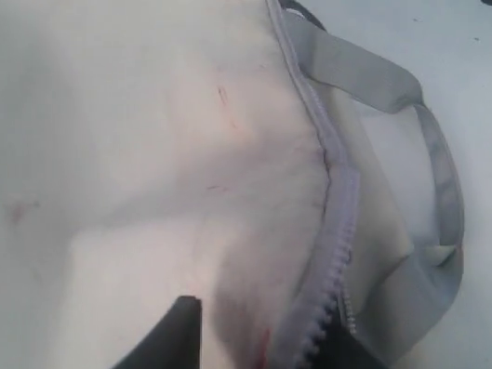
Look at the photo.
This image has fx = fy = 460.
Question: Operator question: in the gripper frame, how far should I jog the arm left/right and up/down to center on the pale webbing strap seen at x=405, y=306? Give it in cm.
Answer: right 9.4 cm; down 8.2 cm

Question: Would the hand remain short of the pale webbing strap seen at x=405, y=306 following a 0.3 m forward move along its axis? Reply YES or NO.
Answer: NO

